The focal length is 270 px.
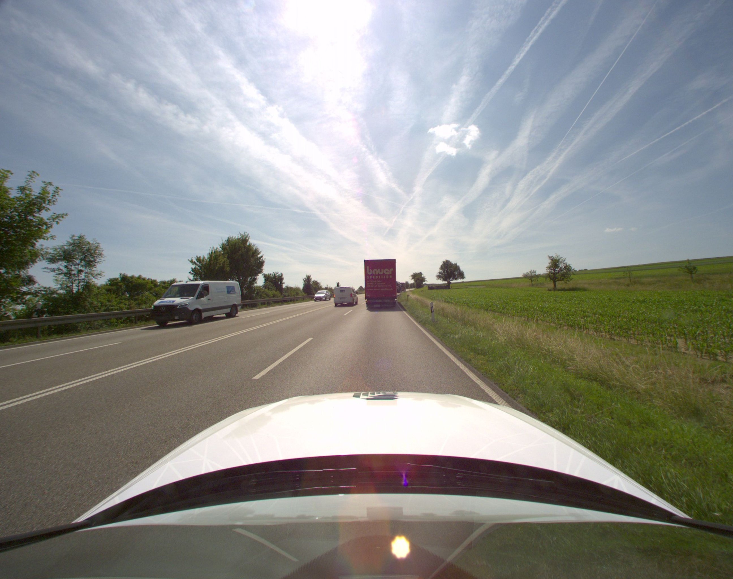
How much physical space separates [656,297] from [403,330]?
29.6 meters

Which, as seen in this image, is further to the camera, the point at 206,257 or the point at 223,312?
the point at 206,257

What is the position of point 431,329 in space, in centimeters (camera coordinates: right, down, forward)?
(219, 153, 1012)

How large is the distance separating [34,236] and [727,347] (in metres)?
25.1

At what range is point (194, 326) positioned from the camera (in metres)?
13.0

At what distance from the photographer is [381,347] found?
7324 millimetres

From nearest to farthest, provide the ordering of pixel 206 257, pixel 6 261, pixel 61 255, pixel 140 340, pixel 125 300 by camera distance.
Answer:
pixel 140 340 < pixel 6 261 < pixel 61 255 < pixel 125 300 < pixel 206 257

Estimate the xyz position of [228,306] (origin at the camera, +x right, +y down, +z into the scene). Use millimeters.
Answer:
(-8993, 1129, 17193)

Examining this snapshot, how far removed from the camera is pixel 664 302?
2067cm

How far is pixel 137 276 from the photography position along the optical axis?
1908 cm

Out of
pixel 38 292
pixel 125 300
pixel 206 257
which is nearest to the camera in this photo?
pixel 38 292

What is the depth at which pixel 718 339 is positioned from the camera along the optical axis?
8.93m

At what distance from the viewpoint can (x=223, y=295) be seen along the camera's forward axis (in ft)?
55.2

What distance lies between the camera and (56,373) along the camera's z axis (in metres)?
5.53

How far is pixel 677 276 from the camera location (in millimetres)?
42205

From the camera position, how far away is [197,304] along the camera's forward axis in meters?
14.9

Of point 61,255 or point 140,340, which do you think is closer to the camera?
point 140,340

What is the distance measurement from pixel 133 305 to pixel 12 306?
4.73 meters

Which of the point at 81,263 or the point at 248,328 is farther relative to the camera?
the point at 81,263

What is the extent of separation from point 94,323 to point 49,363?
33.1 ft

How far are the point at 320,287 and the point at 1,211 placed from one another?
50267mm

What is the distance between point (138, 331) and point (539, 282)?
272ft

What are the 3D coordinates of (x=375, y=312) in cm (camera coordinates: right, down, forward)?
(27, 161, 1793)
